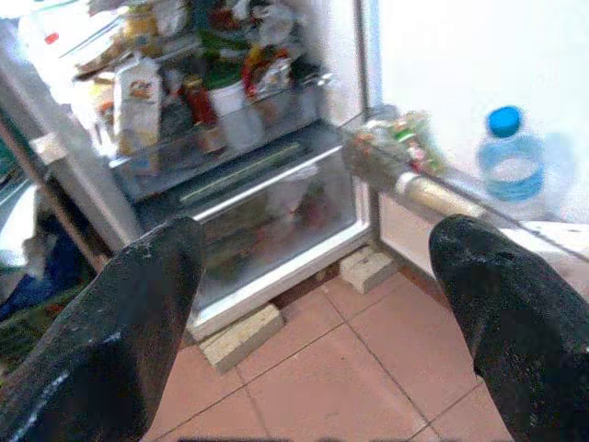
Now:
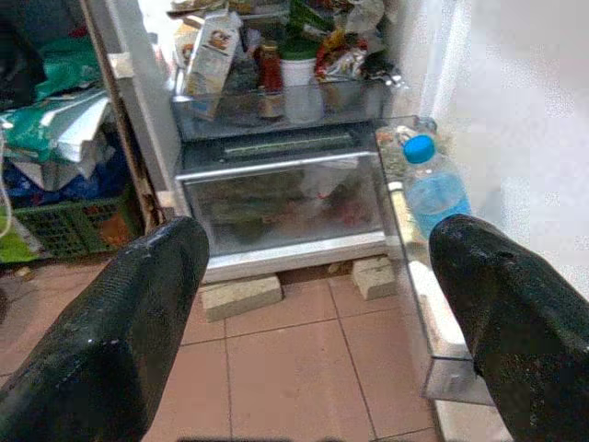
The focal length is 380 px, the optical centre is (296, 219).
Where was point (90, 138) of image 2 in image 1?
[32, 234]
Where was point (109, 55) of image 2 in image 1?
[33, 142]
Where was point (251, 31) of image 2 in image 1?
[169, 72]
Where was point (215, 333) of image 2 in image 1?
[233, 384]
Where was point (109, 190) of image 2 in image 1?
[65, 280]
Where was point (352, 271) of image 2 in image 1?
[339, 271]
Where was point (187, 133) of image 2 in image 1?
[134, 194]
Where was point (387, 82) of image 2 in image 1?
[319, 82]
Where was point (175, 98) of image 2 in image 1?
[111, 164]
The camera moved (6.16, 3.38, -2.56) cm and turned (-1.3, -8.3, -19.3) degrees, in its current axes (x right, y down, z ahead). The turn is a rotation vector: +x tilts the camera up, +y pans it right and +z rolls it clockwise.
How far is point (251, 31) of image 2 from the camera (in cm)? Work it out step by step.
Match in image 1: (169, 72)
Lens distortion: small
Without the rotation = (169, 72) rotated by (1.3, 8.3, 19.3) degrees = (281, 42)
Disparity in x = 281 − 251 = 30 px
Pixels from centre = 281 − 296 = -15 px
Depth = (focal length × move right − pixels from centre × move ahead) ÷ disparity = (380 × 6.16 − (-15) × (-2.56)) ÷ 30 = (2340.8 − 38.4) ÷ 30 = 2302.4 ÷ 30 = 76.7 cm
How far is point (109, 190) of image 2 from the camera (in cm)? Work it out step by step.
Match in image 1: (65, 280)
Lens distortion: small
Without the rotation = (65, 280) rotated by (1.3, 8.3, 19.3) degrees = (129, 202)
Disparity in x = 129 − 109 = 20 px
Pixels from centre = 129 − 296 = -167 px
Depth = (focal length × move right − pixels from centre × move ahead) ÷ disparity = (380 × 6.16 − (-167) × (-2.56)) ÷ 20 = (2340.8 − 427.52) ÷ 20 = 1913.28 ÷ 20 = 95.7 cm
